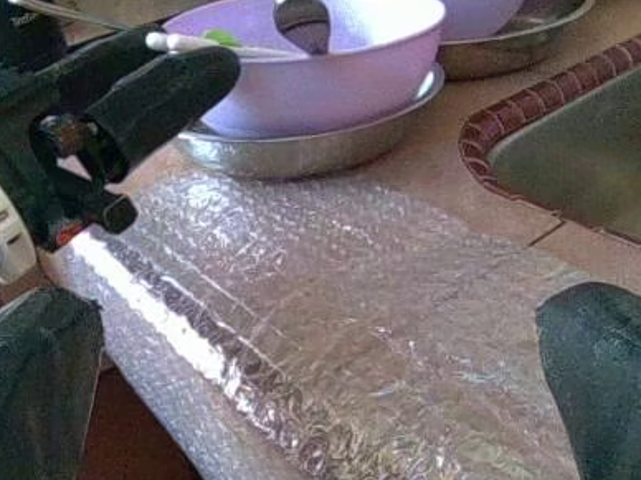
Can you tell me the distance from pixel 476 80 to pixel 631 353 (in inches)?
14.90

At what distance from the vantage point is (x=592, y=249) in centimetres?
26.7

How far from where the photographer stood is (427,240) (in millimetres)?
281

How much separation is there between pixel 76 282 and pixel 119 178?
0.416ft

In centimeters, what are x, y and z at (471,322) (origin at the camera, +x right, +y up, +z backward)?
(5.2, -2.9, -23.3)

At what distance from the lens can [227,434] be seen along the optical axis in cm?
24.0

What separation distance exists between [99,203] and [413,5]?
227 mm

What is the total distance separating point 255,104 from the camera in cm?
30.6

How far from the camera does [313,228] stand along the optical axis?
297 millimetres

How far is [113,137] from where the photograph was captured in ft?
0.72

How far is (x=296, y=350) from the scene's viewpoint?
0.23m

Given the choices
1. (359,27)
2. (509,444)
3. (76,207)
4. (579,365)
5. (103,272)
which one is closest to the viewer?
(579,365)

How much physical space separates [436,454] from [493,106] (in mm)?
264

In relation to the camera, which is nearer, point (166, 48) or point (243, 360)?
point (243, 360)

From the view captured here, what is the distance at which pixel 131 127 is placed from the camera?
22.6cm

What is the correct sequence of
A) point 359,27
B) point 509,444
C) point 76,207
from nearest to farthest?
point 509,444
point 76,207
point 359,27

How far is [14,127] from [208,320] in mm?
97

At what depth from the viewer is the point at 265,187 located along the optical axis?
1.098 ft

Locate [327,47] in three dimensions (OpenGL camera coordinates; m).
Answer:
(0.004, 0.113, -0.395)

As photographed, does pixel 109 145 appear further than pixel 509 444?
Yes

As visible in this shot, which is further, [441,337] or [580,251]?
[580,251]

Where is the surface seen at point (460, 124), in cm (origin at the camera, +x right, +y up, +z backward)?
(7.7, 6.4, -37.9)

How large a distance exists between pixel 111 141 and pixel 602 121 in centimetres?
34.9
